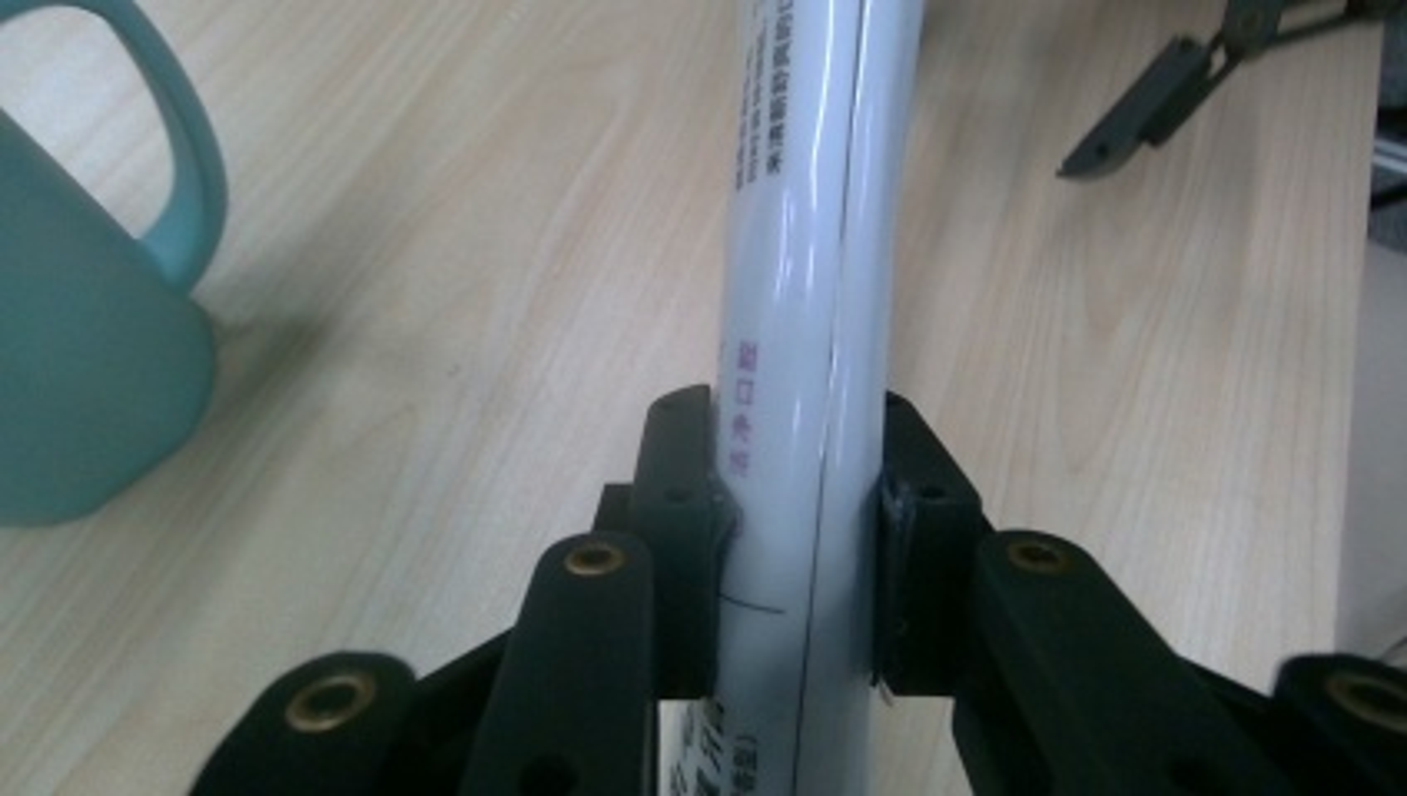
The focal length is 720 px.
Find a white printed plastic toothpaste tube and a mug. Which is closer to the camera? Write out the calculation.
White printed plastic toothpaste tube: at (774, 737), depth ≈ 8.3 cm
Mug: at (104, 326), depth ≈ 14.7 cm
Compare the depths: 8.3 < 14.7
Answer: white printed plastic toothpaste tube
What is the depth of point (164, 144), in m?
0.213
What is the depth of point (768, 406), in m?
0.084
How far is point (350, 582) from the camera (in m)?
0.171
